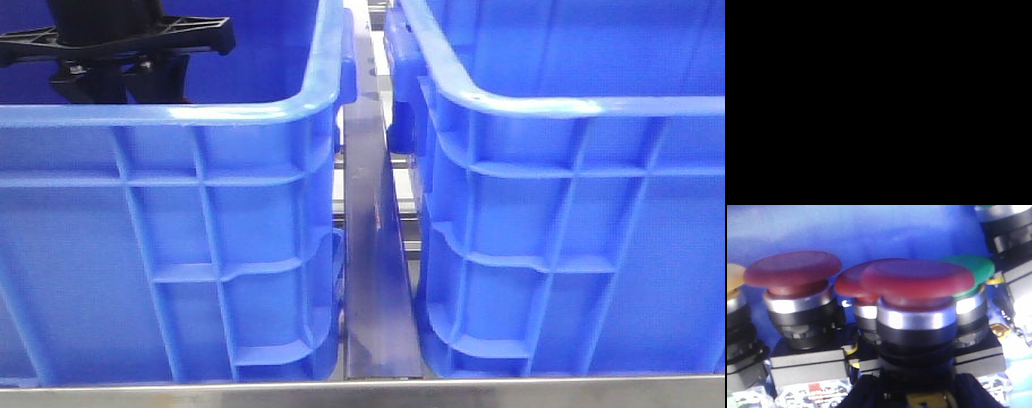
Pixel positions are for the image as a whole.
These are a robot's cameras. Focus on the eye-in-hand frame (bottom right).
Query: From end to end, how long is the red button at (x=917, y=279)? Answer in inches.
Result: 1.4
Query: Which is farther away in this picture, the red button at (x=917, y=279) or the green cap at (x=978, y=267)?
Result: green cap
